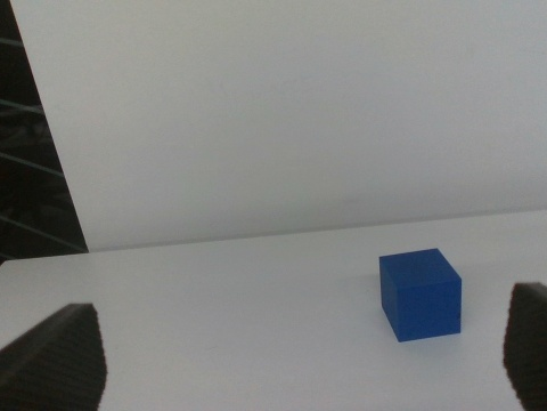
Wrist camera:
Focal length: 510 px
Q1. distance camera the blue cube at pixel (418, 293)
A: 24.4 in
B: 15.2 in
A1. B

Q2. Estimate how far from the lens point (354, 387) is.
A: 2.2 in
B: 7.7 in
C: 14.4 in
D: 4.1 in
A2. C

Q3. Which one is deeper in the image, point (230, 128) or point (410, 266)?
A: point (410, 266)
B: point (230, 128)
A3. B

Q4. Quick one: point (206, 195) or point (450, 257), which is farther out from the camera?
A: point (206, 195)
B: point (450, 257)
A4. A

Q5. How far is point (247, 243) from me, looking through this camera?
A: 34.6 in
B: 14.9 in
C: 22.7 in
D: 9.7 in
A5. C

